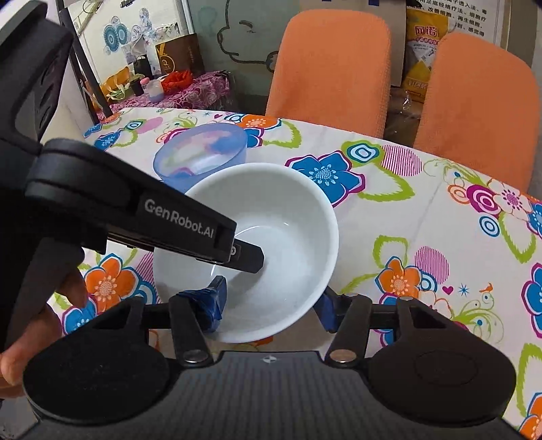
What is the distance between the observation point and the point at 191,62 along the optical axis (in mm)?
1270

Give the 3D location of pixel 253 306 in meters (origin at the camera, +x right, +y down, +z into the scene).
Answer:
(-0.010, 0.047, 0.135)

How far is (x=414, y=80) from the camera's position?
0.735m

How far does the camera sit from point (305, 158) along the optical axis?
274 mm

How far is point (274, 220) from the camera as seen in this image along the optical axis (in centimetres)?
15.6

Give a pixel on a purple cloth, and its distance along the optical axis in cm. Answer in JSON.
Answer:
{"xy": [190, 91], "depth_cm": 116.0}

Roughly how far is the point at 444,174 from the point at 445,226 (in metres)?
0.080

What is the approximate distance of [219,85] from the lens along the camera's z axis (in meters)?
1.249

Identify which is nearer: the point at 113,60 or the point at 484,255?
the point at 484,255

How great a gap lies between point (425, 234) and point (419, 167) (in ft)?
0.319

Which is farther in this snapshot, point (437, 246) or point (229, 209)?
point (437, 246)

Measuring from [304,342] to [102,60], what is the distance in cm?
300.8

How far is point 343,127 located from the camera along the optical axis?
0.664 m

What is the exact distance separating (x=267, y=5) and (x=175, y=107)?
71.5cm

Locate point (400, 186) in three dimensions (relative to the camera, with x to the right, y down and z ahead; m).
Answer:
(0.130, -0.034, 0.230)

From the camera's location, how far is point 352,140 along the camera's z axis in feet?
0.943

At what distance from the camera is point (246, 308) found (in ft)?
0.443

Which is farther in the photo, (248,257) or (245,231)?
(245,231)
